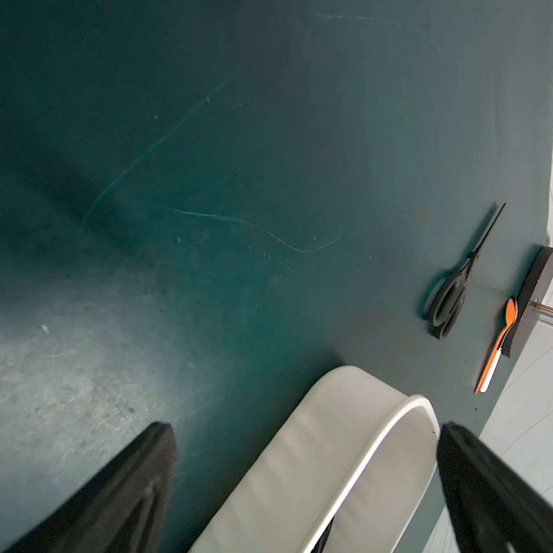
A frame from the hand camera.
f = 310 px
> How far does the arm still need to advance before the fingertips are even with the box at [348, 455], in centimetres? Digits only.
4.6
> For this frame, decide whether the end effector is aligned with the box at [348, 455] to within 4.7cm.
no
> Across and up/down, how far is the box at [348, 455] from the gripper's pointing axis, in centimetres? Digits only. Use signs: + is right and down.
[2.2, 7.5]
